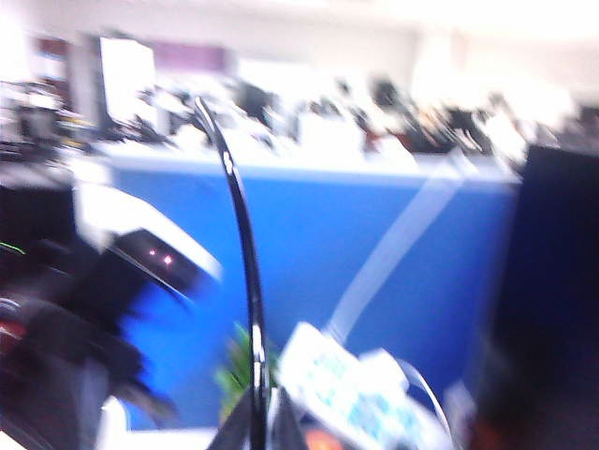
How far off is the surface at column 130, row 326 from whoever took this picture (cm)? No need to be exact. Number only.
26
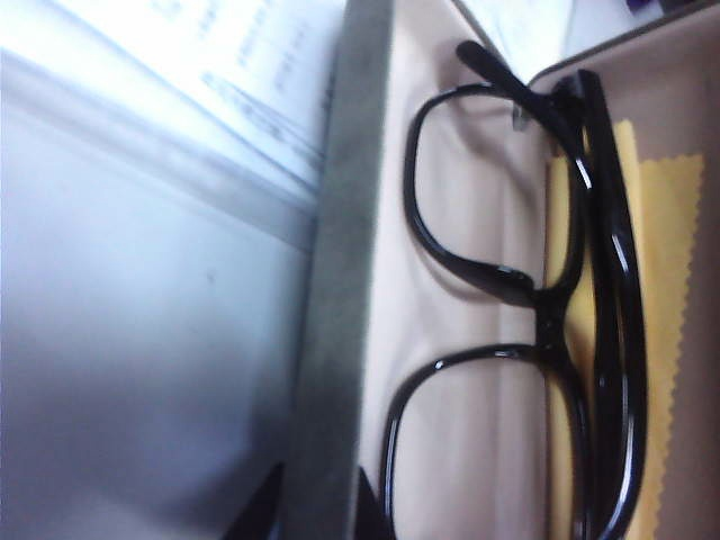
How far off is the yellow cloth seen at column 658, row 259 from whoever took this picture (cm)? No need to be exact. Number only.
15
